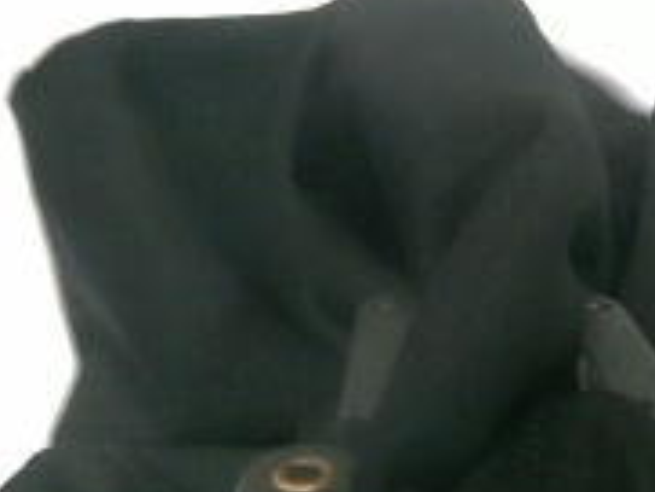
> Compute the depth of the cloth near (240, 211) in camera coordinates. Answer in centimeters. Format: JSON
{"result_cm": 13.9}
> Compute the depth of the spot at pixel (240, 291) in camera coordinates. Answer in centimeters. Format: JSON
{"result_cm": 13.5}
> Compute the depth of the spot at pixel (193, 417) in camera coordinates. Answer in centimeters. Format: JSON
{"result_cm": 12.5}
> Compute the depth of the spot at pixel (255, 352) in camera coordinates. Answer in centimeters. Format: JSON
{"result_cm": 13.0}
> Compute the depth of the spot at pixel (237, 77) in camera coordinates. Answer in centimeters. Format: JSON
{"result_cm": 14.5}
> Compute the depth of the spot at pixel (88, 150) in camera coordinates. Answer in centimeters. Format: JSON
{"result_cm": 13.6}
